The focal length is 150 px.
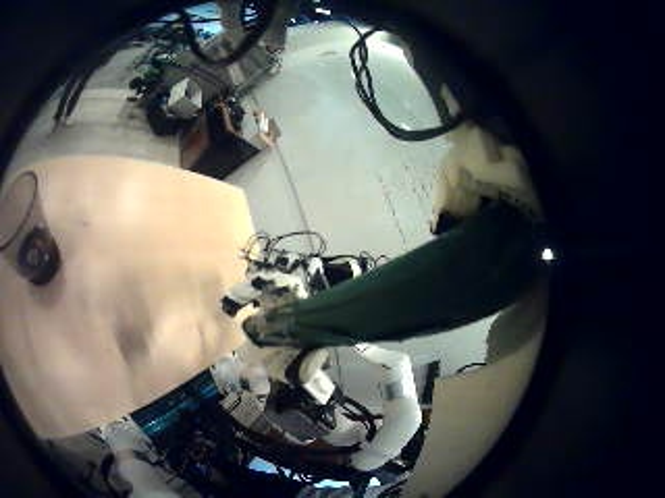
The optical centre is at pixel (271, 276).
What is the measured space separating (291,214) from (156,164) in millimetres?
966

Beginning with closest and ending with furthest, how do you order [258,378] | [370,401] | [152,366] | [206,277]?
1. [152,366]
2. [258,378]
3. [206,277]
4. [370,401]

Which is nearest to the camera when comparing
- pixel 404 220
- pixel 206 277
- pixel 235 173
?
pixel 206 277

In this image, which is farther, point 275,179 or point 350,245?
point 275,179

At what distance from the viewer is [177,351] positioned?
1.270 ft

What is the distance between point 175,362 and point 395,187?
1.395m

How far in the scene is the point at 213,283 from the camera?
55.4cm

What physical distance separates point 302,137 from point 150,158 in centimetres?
139.7

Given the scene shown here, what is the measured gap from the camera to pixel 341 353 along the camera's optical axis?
3.669ft

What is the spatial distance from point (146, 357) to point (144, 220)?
0.396 metres

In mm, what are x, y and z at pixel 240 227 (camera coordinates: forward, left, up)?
(745, 156, 244)

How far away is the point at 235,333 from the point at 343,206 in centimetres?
102.0

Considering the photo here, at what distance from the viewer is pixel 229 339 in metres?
0.555

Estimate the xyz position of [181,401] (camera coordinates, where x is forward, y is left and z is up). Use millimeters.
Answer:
(373, 295, -415)

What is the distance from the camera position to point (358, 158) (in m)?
0.823

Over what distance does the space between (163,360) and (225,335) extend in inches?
9.48

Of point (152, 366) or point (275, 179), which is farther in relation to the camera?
point (275, 179)

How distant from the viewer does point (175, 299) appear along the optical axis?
16.68 inches

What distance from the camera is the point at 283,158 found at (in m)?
1.117

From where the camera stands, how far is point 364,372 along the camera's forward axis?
1.023m

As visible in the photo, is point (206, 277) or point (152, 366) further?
point (206, 277)

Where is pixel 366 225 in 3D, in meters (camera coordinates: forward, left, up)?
(0.894, -0.627, 0.336)

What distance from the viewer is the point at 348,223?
3.143 ft
